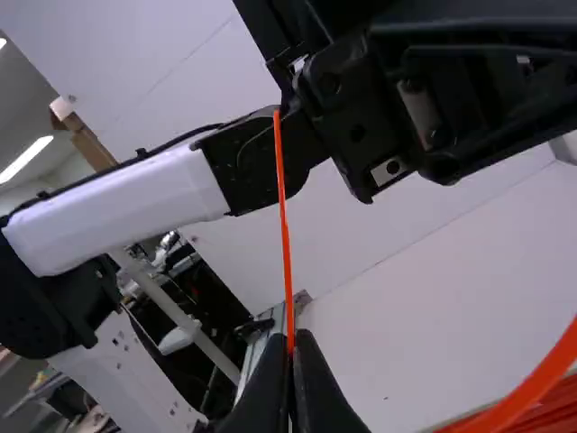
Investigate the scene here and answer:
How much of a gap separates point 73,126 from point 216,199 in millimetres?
2948

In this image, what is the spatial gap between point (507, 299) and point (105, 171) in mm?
564

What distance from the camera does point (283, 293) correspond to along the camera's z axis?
2.906 ft

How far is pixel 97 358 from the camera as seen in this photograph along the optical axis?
1.057ft

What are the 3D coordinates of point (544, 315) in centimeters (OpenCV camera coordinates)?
(34.8, 12.9, 47.8)

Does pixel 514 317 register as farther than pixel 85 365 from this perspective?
Yes

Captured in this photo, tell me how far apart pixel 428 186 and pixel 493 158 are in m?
0.686

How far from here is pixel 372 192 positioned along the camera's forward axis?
160 mm

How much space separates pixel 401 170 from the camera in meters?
0.155

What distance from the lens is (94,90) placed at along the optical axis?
0.725 metres

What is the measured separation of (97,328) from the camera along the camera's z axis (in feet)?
1.076

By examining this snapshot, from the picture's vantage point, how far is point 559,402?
0.382 m

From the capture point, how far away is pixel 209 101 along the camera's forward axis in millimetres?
720

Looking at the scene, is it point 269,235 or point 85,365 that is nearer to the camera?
point 85,365

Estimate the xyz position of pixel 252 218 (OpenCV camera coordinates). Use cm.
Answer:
(-8.4, -0.5, 81.5)

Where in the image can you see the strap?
(282, 225)

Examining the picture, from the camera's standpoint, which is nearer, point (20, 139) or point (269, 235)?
point (269, 235)

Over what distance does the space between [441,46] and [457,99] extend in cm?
2.4
